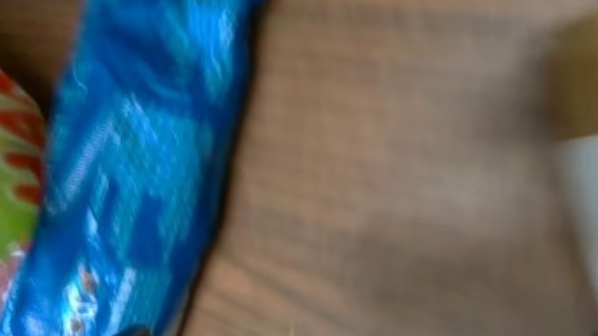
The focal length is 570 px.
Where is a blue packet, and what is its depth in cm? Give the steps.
Pixel: (149, 105)
Edge pixels: (46, 174), (215, 220)
Span in pixels = √((215 − 46)² + (220 − 174)²) = 175 px
Actual span ≈ 4.8 cm
Depth = focal length × actual span ÷ span in pixels = 570 × 4.8 ÷ 175 = 15.6 cm
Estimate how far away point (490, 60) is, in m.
0.163
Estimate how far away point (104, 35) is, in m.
0.163
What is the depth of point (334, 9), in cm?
17.7
